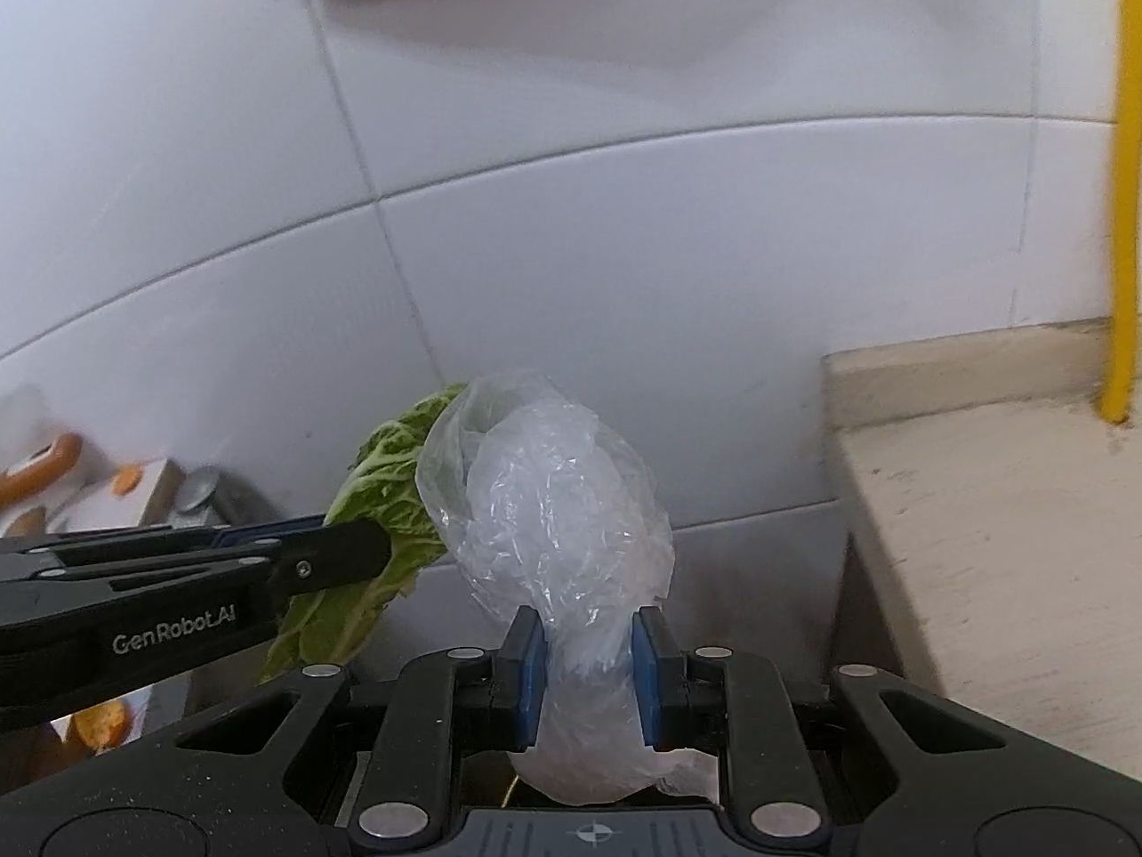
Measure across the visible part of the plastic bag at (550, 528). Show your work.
Physical span ≈ 10.8 cm
Edges: (498, 376), (641, 788)
Apparent span = √((641 - 498)² + (788 - 376)²) = 436 px
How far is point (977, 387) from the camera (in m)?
0.34
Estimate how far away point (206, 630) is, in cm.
14.0
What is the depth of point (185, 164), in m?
0.25
